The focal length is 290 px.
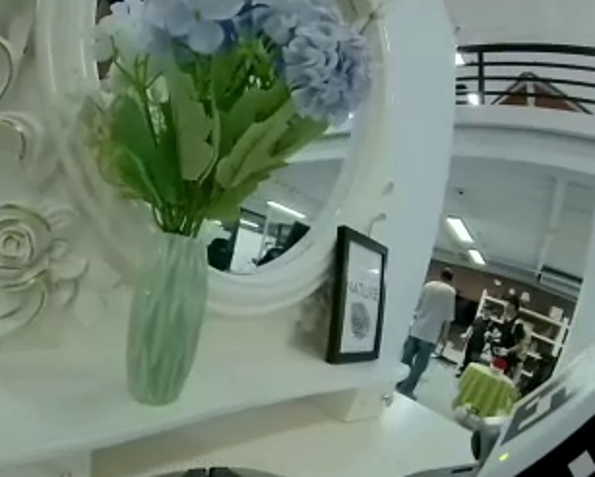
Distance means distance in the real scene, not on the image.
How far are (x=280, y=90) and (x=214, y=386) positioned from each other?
0.233 m

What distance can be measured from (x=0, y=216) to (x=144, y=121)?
13.5 centimetres

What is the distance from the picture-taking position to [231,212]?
21.9 cm

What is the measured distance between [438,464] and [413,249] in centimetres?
62.0

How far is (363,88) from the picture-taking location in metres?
0.135

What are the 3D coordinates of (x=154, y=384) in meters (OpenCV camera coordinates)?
(-0.095, 0.098, 0.166)

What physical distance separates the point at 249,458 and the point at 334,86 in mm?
330

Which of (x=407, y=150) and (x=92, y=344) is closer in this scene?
(x=92, y=344)

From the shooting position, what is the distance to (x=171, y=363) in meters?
0.170

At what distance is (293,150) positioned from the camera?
205 mm

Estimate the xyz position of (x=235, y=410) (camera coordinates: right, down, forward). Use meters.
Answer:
(-0.046, 0.144, 0.217)

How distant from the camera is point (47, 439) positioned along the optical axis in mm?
94

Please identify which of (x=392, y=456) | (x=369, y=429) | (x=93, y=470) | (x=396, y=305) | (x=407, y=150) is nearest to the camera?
(x=93, y=470)

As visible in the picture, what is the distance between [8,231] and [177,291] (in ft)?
0.475

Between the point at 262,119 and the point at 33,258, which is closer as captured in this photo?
the point at 262,119

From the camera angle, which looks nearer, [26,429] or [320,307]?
[26,429]

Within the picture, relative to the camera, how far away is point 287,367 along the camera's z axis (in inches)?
14.04

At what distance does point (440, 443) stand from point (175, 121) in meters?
0.598

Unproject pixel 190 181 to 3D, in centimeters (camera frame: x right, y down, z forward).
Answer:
(-6.2, -3.7, 17.6)

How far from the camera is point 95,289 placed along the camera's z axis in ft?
0.729

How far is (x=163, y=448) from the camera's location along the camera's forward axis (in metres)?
0.223

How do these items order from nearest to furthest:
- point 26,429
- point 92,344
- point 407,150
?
point 26,429 → point 92,344 → point 407,150

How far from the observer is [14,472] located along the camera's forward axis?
7.8 cm
